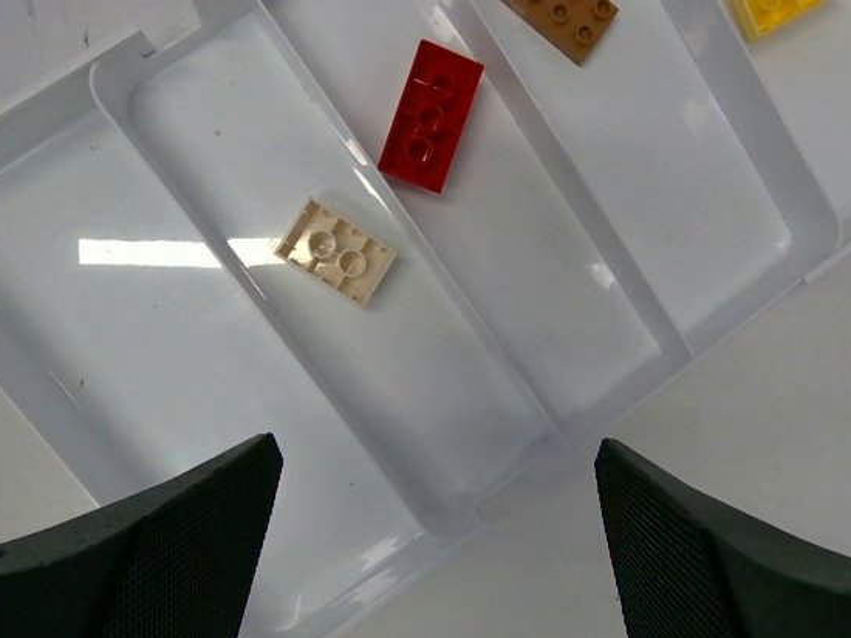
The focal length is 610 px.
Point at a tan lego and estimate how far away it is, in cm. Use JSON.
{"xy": [334, 251], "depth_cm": 28.4}
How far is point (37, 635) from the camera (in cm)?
6.6
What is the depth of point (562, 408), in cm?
33.2
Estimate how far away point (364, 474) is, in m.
0.32
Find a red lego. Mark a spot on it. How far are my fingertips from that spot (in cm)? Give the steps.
Where the fingertips would meet: at (434, 447), depth ~ 14.9 cm
Red lego: at (430, 116), depth ~ 28.4 cm
Ahead = object depth - fingertip depth = 28.4 - 14.9 = 13.5 cm
Right of the fingertips ~ -0.7 cm
Down from the fingertips ~ -13.9 cm
Straight-line distance = sqrt(ahead**2 + right**2 + down**2) = sqrt(13.5**2 + (-0.7)**2 + (-13.9)**2) = 19.4 cm
